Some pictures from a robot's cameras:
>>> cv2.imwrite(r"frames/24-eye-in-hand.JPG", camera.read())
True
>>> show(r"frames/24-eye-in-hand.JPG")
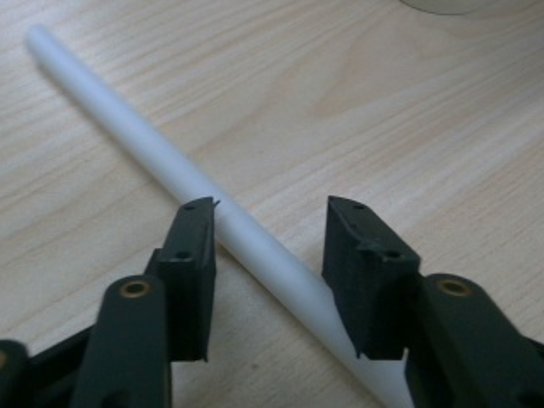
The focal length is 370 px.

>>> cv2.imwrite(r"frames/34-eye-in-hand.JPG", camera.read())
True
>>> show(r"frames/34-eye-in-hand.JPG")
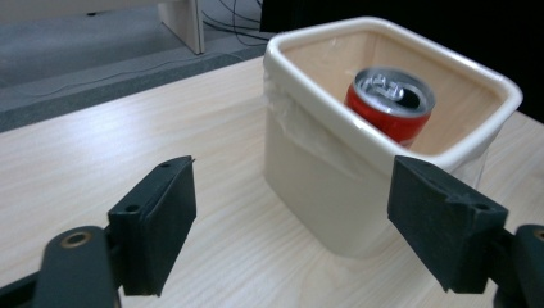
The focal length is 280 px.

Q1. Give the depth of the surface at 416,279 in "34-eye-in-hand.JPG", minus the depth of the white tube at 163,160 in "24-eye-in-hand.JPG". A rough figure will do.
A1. 14 centimetres

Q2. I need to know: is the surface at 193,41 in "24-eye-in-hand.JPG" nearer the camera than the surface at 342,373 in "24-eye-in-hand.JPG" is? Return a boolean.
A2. False

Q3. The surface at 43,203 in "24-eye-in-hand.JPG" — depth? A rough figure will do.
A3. 11 centimetres

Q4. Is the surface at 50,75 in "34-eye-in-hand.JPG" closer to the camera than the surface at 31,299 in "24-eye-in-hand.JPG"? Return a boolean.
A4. False

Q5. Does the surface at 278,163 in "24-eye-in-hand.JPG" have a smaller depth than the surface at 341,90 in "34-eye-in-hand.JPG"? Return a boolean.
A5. True

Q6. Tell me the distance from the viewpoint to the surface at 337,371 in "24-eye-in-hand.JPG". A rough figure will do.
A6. 10 centimetres

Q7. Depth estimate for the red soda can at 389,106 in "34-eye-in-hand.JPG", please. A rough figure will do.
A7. 17 centimetres

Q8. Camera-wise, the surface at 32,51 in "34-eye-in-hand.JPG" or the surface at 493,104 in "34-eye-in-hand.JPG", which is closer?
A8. The surface at 493,104 in "34-eye-in-hand.JPG"

